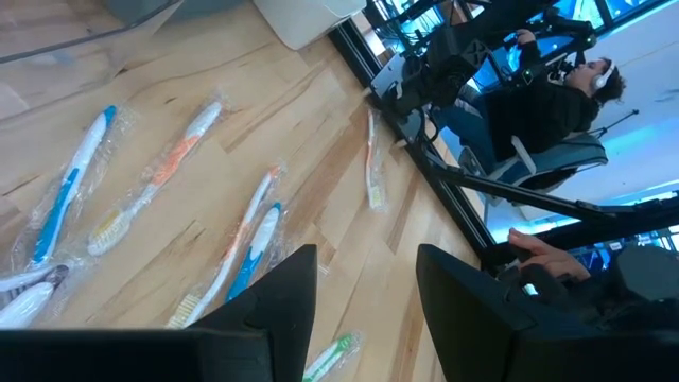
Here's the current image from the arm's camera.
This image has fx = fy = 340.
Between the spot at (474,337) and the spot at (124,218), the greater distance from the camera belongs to the spot at (124,218).
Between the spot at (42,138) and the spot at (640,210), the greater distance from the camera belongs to the spot at (640,210).
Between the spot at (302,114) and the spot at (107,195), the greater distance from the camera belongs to the spot at (302,114).
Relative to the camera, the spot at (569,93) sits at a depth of 171.9 cm.
